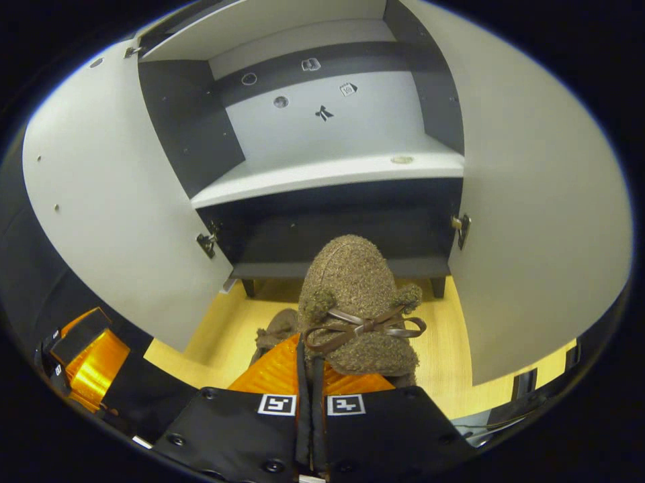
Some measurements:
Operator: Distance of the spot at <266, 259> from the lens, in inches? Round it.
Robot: It's roughly 18 in from the lens.
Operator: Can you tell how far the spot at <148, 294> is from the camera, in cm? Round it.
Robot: Close to 24 cm.
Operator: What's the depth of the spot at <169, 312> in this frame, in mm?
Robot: The spot at <169, 312> sits about 268 mm away.
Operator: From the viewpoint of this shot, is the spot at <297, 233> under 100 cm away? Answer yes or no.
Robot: Yes
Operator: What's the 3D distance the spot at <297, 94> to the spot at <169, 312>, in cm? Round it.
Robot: About 60 cm, straight-line.
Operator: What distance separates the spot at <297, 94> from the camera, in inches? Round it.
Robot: About 16 in from the camera.
